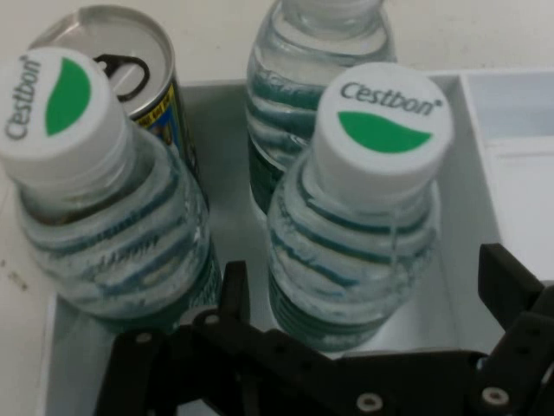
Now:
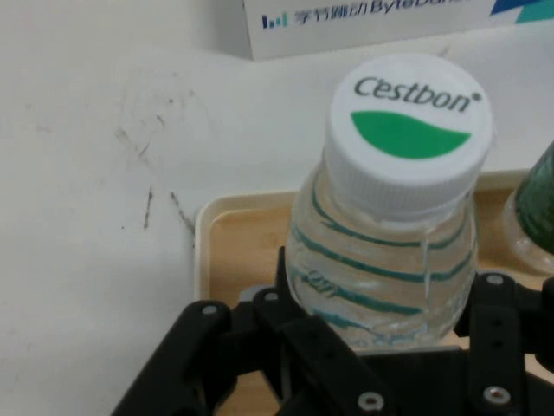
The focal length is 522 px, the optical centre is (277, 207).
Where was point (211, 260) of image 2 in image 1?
out of view
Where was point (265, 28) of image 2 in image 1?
out of view
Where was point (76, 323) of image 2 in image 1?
out of view
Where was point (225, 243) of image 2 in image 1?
out of view
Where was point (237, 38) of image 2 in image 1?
out of view
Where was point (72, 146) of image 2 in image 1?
out of view
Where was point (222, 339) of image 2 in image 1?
moved
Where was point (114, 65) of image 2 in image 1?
out of view
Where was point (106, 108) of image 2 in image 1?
out of view
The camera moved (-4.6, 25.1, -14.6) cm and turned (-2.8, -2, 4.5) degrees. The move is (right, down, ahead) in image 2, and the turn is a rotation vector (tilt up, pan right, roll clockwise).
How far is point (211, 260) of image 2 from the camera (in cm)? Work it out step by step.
Same point in image 1: out of view, so can't triangulate
Estimated depth ≈ 33.2 cm
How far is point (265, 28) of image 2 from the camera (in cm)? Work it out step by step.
Same point in image 1: out of view, so can't triangulate
Estimated depth ≈ 37.6 cm
